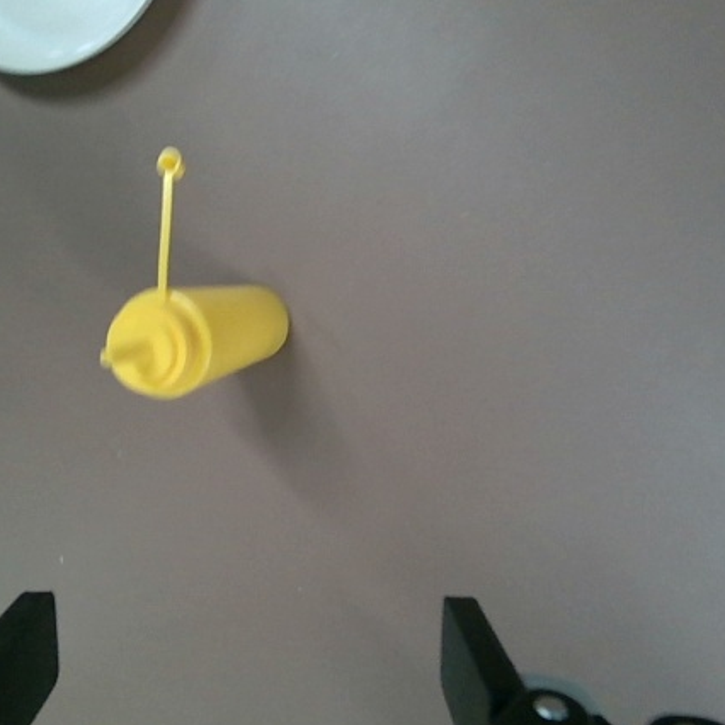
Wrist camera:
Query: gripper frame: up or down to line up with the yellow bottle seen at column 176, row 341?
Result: up
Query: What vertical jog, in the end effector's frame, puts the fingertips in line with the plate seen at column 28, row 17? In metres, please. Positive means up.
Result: 0.261
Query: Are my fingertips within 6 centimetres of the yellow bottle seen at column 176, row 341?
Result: no
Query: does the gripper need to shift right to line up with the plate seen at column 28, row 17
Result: no
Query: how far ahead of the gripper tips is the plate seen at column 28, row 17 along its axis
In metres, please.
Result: 0.303
